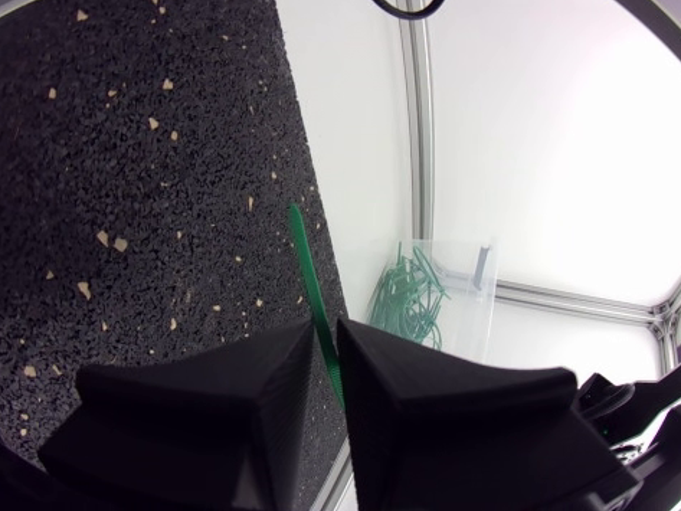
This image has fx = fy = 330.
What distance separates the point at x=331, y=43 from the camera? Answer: It's roughly 9.4 in from the lens.
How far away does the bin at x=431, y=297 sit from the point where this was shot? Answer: Depth: 18.1 in.
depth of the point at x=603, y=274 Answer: That's 23.4 in.
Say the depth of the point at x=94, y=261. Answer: I'd say 3.7 in.
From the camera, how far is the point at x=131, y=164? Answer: 4.0 in, roughly.
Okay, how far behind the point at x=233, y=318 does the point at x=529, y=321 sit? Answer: It's 20.7 in farther away.
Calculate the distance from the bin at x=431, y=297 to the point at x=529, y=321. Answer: Somewhere around 16.9 in.
